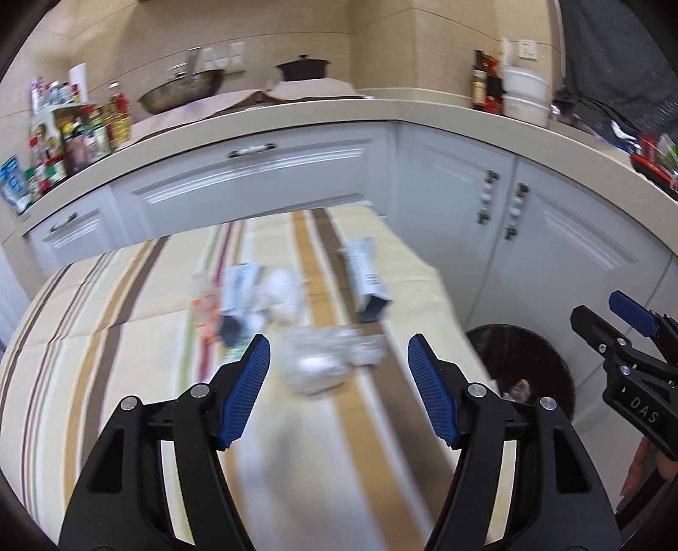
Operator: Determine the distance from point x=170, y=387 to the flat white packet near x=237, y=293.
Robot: 4.3in.
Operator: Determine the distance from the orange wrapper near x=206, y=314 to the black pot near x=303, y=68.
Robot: 33.4in.
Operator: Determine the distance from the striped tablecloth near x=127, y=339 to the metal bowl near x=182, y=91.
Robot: 28.0in.
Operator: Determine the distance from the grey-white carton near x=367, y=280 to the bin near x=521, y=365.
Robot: 16.9in.
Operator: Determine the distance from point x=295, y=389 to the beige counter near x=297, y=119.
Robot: 23.2in.
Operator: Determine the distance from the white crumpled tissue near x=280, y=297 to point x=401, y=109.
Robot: 24.9in.
